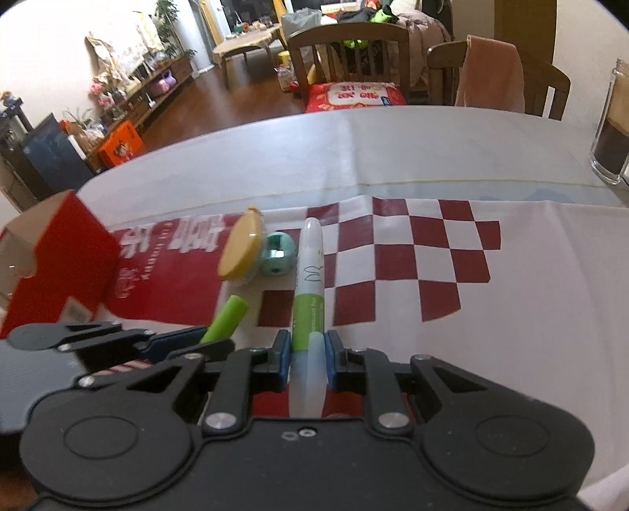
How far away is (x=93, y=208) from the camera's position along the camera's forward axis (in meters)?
0.420

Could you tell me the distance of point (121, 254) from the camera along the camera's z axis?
12.44 inches

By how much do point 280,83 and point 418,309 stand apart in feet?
8.720

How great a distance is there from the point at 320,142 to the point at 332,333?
29.5cm

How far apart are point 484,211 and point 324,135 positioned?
0.741 ft

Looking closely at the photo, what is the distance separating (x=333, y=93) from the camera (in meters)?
0.847

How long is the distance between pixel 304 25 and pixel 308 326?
2324 millimetres

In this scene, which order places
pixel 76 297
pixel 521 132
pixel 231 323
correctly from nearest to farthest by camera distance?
pixel 231 323
pixel 76 297
pixel 521 132

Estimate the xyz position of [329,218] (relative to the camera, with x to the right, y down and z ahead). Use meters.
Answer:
(0.019, -0.047, 0.270)

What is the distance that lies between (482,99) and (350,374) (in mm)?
844

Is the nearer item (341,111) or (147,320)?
(147,320)

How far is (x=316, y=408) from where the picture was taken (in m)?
0.120

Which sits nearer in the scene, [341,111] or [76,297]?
[76,297]

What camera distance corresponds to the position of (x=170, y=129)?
240.3 cm

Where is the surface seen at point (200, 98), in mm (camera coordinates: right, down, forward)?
(-1205, -1899, 2722)

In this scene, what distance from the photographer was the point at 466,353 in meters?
0.175

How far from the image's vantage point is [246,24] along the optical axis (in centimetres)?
281.3

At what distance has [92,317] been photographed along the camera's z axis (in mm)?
264

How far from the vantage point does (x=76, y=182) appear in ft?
5.597

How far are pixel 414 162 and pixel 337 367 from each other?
0.902 ft

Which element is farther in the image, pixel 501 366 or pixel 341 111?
pixel 341 111

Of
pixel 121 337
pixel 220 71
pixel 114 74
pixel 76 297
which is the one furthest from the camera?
pixel 220 71

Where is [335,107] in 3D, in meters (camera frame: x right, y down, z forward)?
(0.081, -0.491, 0.795)
